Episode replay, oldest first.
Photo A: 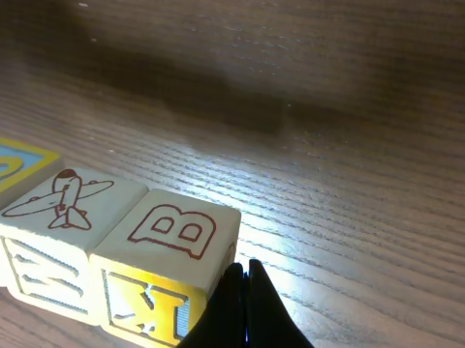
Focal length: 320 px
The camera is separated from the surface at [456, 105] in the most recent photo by 127 millimeters.
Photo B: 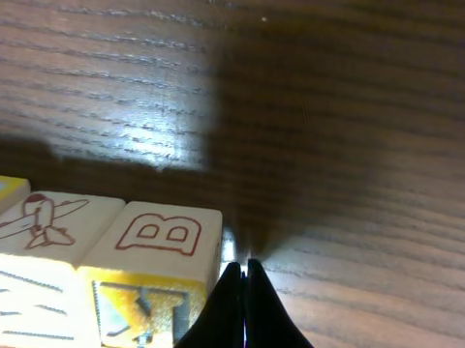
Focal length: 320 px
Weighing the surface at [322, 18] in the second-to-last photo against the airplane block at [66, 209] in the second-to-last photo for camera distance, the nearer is the airplane block at [66, 209] in the second-to-last photo.
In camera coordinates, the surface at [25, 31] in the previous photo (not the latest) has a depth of 175 millimeters.
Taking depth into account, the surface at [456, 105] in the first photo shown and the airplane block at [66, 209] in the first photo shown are 150 millimeters apart.
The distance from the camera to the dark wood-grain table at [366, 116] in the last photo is 82 millimeters.
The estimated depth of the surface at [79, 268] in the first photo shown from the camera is 82 millimeters.
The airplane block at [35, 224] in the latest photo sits 87 millimeters from the camera.
